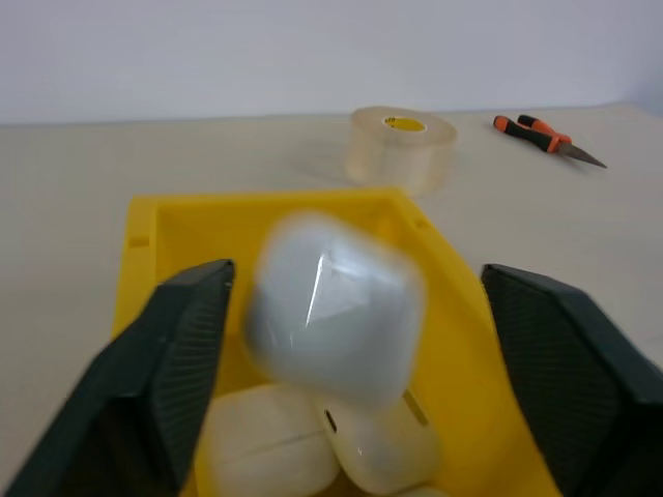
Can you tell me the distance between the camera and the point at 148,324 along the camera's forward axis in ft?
0.214

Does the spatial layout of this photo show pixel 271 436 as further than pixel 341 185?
No

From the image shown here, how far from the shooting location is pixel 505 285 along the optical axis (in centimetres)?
8.9

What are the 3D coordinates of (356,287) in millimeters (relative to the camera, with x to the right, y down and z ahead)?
(6, 9, 99)

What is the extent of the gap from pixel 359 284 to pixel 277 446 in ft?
0.350

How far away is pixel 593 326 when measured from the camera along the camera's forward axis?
6.6cm

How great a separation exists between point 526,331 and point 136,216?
15.2cm

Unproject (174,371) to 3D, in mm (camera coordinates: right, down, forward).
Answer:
(-24, 19, 63)

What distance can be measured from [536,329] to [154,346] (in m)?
0.068

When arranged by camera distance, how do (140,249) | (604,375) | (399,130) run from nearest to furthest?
(604,375)
(140,249)
(399,130)

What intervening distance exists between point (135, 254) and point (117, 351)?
0.102m

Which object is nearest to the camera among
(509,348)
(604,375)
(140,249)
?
(604,375)

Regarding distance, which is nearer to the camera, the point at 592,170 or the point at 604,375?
the point at 604,375

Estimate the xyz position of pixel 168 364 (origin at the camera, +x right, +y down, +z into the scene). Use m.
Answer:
(-0.025, 0.017, 0.061)

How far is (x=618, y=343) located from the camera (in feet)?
0.208

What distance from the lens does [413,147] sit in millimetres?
384

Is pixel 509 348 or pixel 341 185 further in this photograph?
pixel 341 185

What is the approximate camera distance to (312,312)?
99 mm

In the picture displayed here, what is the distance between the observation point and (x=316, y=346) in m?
0.098

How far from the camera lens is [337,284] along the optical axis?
0.100m

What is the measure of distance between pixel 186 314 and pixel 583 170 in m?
0.589

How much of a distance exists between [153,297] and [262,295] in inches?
1.37

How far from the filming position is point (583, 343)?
0.214ft
